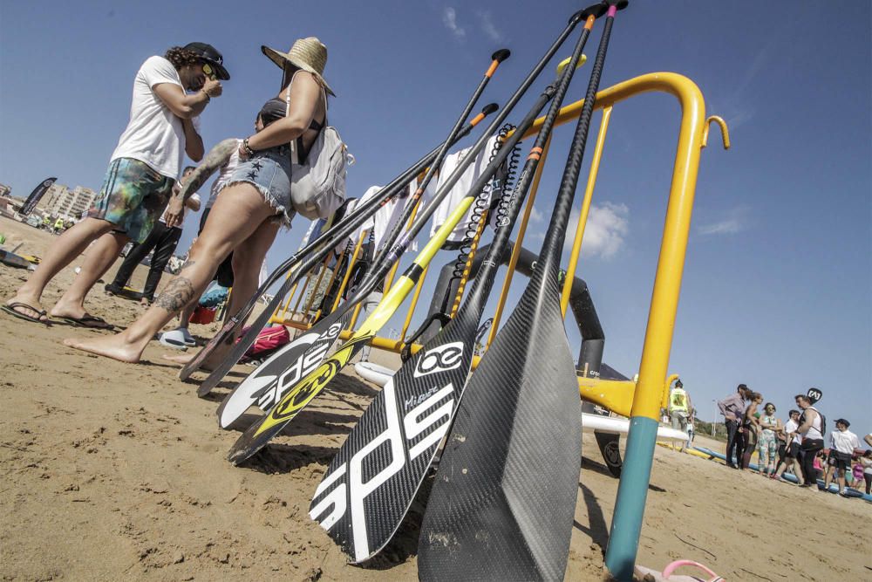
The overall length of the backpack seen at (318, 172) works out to 0.5 m.
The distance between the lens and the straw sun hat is 1.8 m.
